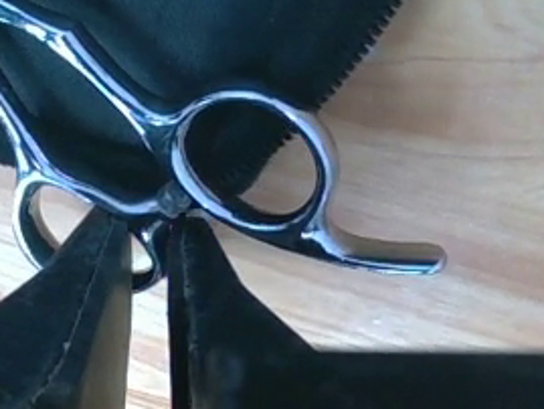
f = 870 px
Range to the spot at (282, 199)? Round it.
Looks like 6 in.
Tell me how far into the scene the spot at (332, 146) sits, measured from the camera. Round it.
Somewhere near 5 in.
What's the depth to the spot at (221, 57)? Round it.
Looks like 5 in.
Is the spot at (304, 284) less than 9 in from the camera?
Yes
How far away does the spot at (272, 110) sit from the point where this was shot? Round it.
About 5 in.
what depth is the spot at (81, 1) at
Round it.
It's about 5 in away.
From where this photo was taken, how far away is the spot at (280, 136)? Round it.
Roughly 5 in.
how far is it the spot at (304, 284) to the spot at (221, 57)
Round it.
2 in or so.
